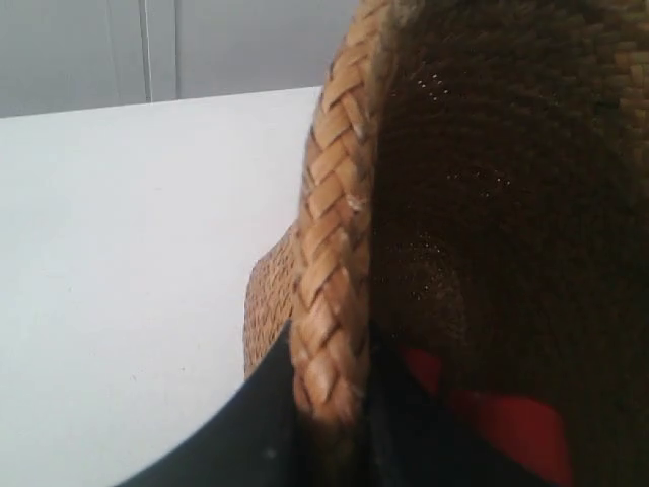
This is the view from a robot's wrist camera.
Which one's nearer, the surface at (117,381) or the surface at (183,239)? the surface at (117,381)
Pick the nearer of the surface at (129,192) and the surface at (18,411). the surface at (18,411)
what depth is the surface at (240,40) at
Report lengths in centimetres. 78.7cm
